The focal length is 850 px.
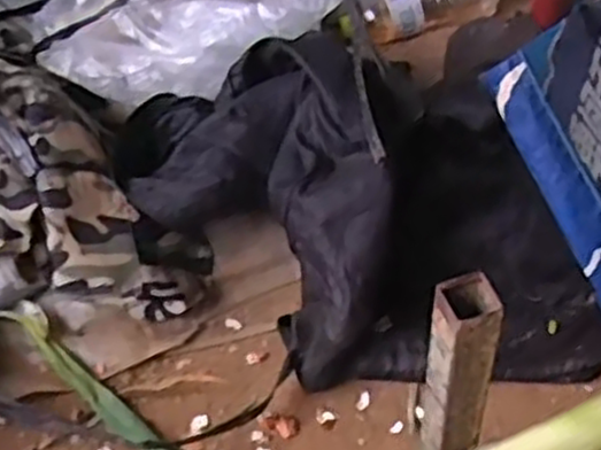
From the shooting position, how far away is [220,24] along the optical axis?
0.944 m

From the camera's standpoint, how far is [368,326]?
2.778ft

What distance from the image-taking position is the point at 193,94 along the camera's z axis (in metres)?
0.994

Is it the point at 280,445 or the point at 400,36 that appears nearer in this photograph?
the point at 280,445

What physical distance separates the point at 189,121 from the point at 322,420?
344 mm

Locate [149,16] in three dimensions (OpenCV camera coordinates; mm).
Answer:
(-170, -237, 981)

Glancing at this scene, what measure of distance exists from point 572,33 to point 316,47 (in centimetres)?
27.9

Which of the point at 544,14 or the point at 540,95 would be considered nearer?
the point at 540,95

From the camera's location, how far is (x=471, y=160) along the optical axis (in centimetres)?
90.9

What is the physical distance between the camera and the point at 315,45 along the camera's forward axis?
2.760 ft

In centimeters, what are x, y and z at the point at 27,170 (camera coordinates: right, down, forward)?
(-26.2, -5.3, 84.5)

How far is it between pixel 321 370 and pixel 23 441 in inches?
11.42

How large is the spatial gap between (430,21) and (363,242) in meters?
0.538

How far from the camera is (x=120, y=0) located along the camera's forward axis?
3.352 feet

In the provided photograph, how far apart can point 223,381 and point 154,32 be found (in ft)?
1.336

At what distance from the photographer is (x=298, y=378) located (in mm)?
868

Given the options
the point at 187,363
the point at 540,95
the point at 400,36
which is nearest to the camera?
the point at 540,95

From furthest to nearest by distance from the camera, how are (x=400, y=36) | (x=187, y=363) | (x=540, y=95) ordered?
(x=400, y=36), (x=187, y=363), (x=540, y=95)

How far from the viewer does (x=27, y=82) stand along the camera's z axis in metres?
0.869

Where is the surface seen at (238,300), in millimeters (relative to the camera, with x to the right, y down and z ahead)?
(-67, 83, 942)

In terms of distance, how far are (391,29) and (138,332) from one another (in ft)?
1.840

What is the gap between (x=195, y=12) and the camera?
0.963 meters
